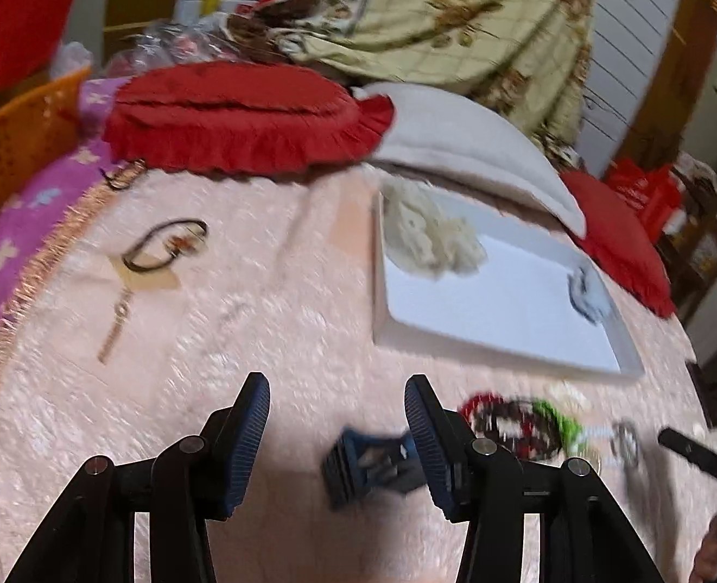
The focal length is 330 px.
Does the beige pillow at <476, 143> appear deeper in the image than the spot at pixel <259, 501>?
yes
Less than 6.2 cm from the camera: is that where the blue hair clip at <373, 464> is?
no
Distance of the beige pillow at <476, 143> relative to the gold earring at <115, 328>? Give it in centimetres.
~48 cm
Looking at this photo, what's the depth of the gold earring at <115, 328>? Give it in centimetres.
It's 18 cm away.
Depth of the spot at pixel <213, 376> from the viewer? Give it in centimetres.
Depth: 18 cm.
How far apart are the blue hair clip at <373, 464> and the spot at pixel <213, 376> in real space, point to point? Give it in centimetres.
Around 11 cm.
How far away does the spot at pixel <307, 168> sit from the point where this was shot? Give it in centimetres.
Somewhere near 38 cm.
